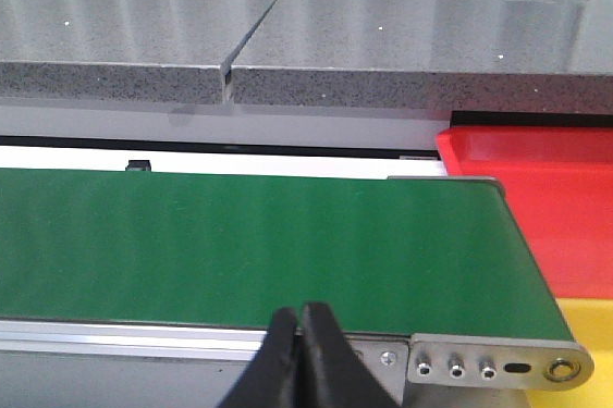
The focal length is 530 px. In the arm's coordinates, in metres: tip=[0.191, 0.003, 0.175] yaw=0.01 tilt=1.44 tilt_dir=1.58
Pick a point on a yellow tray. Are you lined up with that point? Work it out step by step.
Yellow tray: pixel (604, 388)
Where the gripper would land if lowered vertically: below the image
Error right in the image ≈ 0.171 m
Error up in the image ≈ 0.131 m
Image right, in the arm's axes = (cos(yaw), sin(yaw)) = (cos(0.01), sin(0.01)) = (1.000, 0.010)
Image up, in the arm's axes = (-sin(yaw), cos(yaw)) = (-0.010, 1.000)
Move = error right × image right + error up × image up = 0.171 × (1.000, 0.010) + 0.131 × (-0.010, 1.000) = (0.170, 0.133) m
New position = tip + move = (0.191, 0.003) + (0.170, 0.133) = (0.361, 0.136) m
Length of the move = √(0.170² + 0.133²) = 0.216 m
Lined up (within 0.02 m)? 0.216 ≥ 0.02, so no
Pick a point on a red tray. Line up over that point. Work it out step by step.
Red tray: pixel (595, 209)
Where the gripper would land if lowered vertically: below the image
Error right in the image ≈ 0.255 m
Error up in the image ≈ 0.322 m
Image right, in the arm's axes = (cos(yaw), sin(yaw)) = (cos(0.01), sin(0.01)) = (1.000, 0.010)
Image up, in the arm's axes = (-sin(yaw), cos(yaw)) = (-0.010, 1.000)
Move = error right × image right + error up × image up = 0.255 × (1.000, 0.010) + 0.322 × (-0.010, 1.000) = (0.252, 0.325) m
New position = tip + move = (0.191, 0.003) + (0.252, 0.325) = (0.443, 0.328) m
Length of the move = √(0.252² + 0.325²) = 0.411 m
Lined up before moving (within 0.02 m)? 0.411 ≥ 0.02, so no
